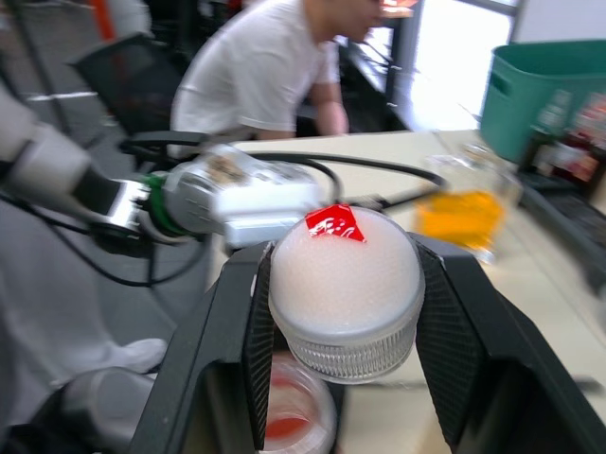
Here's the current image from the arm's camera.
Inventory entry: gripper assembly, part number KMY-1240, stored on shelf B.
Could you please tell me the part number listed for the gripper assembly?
The part number listed is KMY-1240.
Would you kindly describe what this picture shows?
A black two-fingered gripper holds a round white object with a ridged rim and a red mark on top, with a robot arm, a table and a person in a white shirt blurred behind it.
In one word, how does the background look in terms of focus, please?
Blurry
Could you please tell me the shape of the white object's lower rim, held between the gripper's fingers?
Round, with a ridged edge
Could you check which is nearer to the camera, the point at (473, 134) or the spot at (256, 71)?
The point at (473, 134)
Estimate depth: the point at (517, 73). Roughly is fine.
Approx. 55cm
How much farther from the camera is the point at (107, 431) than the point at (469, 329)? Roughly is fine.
Approx. 29cm
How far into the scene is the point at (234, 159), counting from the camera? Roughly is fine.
Approx. 25cm
